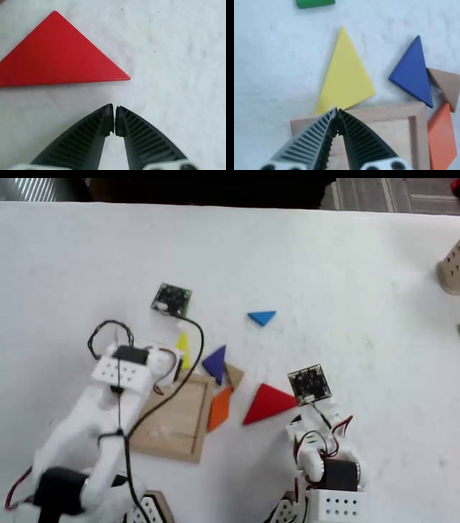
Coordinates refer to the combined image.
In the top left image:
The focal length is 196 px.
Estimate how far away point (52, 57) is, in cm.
12.9
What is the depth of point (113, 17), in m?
0.144
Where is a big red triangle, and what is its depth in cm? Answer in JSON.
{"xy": [53, 55], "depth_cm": 12.9}
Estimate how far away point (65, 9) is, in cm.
13.9
